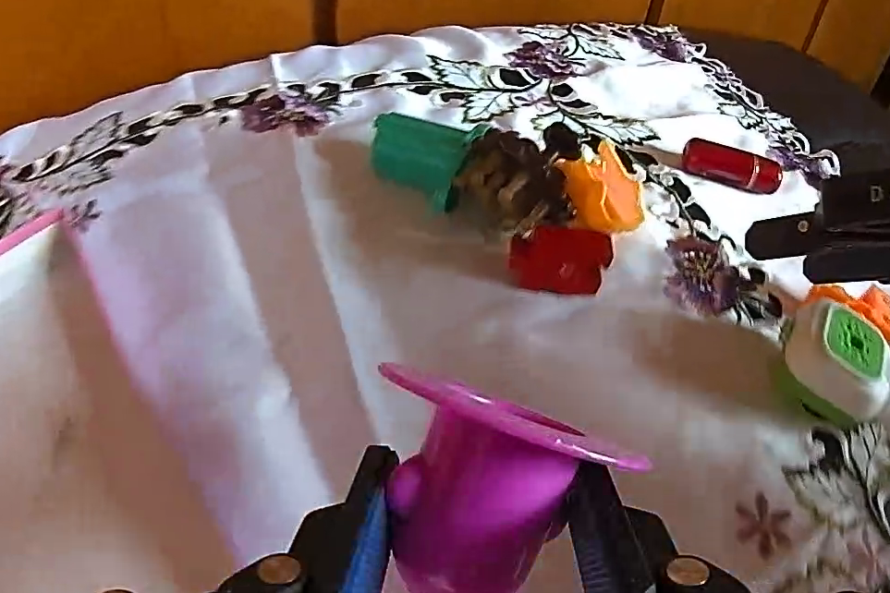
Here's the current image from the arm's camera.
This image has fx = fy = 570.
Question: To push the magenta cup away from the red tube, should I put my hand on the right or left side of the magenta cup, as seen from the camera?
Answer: Right

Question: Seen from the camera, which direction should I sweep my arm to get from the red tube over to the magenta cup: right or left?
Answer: Left

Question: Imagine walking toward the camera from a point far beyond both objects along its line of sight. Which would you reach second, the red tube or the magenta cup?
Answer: The magenta cup

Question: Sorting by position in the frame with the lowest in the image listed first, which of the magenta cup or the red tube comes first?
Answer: The magenta cup

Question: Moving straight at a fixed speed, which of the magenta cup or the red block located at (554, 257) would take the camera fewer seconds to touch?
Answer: The magenta cup

